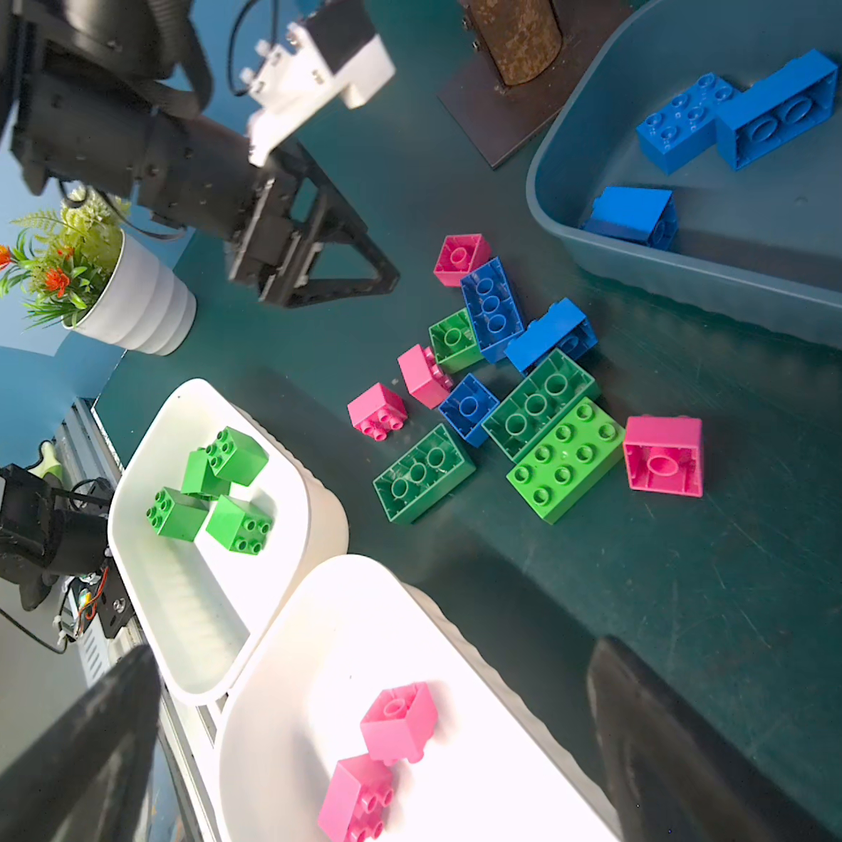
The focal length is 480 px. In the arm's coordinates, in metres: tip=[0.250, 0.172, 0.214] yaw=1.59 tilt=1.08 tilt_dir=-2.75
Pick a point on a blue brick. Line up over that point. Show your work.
Blue brick: pixel (785, 105)
Where the gripper would land: (589, 666)
Offset right in the image ≈ 0.162 m
Offset up in the image ≈ 0.249 m
Image right, in the arm's axes = (cos(yaw), sin(yaw)) = (cos(1.59), sin(1.59)) = (-0.019, 1.000)
Image up, in the arm's axes = (-sin(yaw), cos(yaw)) = (-1.000, -0.019)
Move = offset right × image right + offset up × image up = 0.162 × (-0.019, 1.000) + 0.249 × (-1.000, -0.019) = (-0.252, 0.157) m
New position = tip + move = (0.250, 0.172) + (-0.252, 0.157) = (-0.002, 0.329) m
Distance to move = √((-0.252)² + 0.157²) = 0.297 m
Already lined up (within 0.02 m)? 0.297 ≥ 0.02, so no
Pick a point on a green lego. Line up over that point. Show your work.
Green lego: pixel (571, 458)
Where the gripper would land: (589, 666)
Offset right in the image ≈ 0.016 m (as if seen from straight overhead; perspective puts the point's pixel left of the landing spot)
Offset up in the image ≈ 0.096 m
Image right, in the arm's axes = (cos(yaw), sin(yaw)) = (cos(1.59), sin(1.59)) = (-0.019, 1.000)
Image up, in the arm's axes = (-sin(yaw), cos(yaw)) = (-1.000, -0.019)
Move = offset right × image right + offset up × image up = 0.016 × (-0.019, 1.000) + 0.096 × (-1.000, -0.019) = (-0.096, 0.014) m
New position = tip + move = (0.250, 0.172) + (-0.096, 0.014) = (0.154, 0.186) m
Distance to move = √((-0.096)² + 0.014²) = 0.097 m
Already lined up (within 0.02 m)? 0.097 ≥ 0.02, so no
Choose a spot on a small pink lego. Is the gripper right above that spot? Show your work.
Small pink lego: pixel (662, 447)
Where the gripper would land: (589, 666)
Offset right in the image ≈ 0.059 m
Offset up in the image ≈ 0.089 m
Image right, in the arm's axes = (cos(yaw), sin(yaw)) = (cos(1.59), sin(1.59)) = (-0.019, 1.000)
Image up, in the arm's axes = (-sin(yaw), cos(yaw)) = (-1.000, -0.019)
Move = offset right × image right + offset up × image up = 0.059 × (-0.019, 1.000) + 0.089 × (-1.000, -0.019) = (-0.090, 0.057) m
New position = tip + move = (0.250, 0.172) + (-0.090, 0.057) = (0.160, 0.229) m
Distance to move = √((-0.090)² + 0.057²) = 0.107 m
Lined up (within 0.02 m)? 0.107 ≥ 0.02, so no
